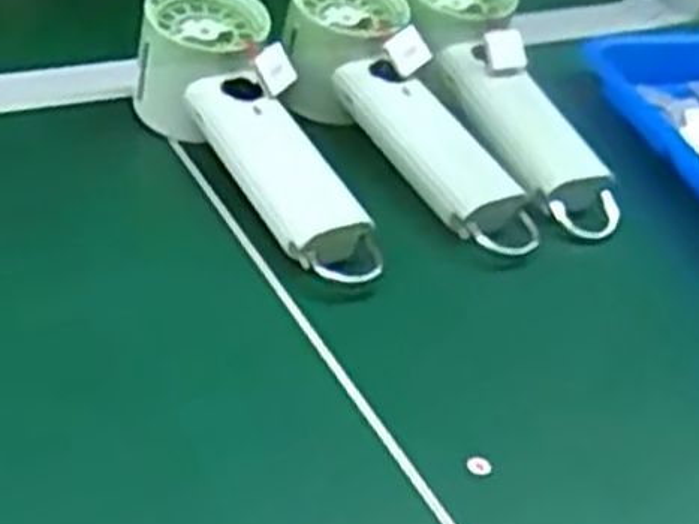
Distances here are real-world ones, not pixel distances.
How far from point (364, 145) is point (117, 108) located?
0.137 meters

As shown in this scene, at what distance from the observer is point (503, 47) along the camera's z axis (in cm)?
62.6

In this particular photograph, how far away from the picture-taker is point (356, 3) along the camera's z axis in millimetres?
637

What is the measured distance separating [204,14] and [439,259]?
18.1cm

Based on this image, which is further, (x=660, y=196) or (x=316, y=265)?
(x=660, y=196)

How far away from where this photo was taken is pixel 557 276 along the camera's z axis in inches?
21.96

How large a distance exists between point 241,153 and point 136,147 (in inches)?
2.54

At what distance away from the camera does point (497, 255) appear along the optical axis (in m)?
0.562

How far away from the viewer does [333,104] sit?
0.628 metres

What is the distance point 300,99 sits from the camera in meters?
0.629

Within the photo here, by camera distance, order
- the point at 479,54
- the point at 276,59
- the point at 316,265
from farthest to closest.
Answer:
the point at 479,54 > the point at 276,59 > the point at 316,265

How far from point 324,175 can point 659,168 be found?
212 millimetres

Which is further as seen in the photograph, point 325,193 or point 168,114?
point 168,114

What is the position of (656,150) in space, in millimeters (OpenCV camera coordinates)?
(169, -62, 655)

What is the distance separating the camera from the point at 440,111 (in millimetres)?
603

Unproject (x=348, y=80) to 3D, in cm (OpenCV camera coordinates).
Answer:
(-0.1, -9.6, 60.7)

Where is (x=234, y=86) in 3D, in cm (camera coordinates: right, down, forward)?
(-5.7, -8.8, 57.1)

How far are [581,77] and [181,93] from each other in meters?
0.267

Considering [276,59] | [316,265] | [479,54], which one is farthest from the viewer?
[479,54]

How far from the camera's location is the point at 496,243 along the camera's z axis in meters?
0.567

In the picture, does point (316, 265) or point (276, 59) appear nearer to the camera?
point (316, 265)

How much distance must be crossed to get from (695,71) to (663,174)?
0.448 ft

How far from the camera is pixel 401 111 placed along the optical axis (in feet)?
1.973
